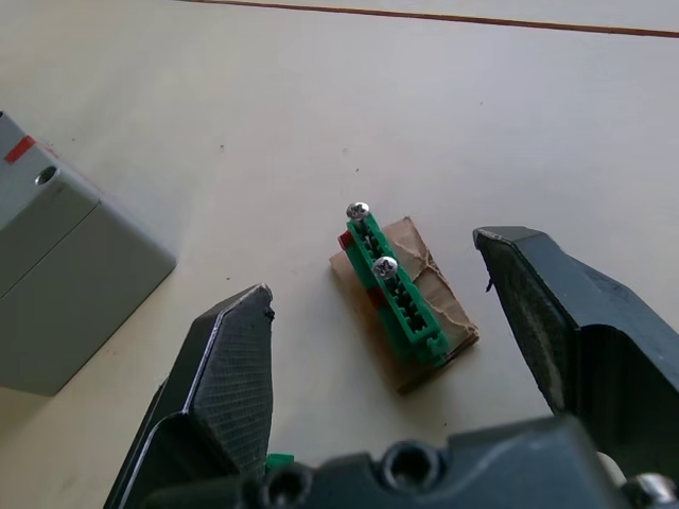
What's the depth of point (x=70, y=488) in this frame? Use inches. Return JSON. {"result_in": 5.3}
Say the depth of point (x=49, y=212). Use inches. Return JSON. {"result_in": 4.9}
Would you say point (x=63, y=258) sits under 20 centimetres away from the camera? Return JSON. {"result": true}
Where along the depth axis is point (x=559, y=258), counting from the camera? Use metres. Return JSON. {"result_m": 0.073}
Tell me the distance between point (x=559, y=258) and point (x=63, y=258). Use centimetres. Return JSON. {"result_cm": 14.1}
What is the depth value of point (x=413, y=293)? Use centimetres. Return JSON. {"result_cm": 10.8}
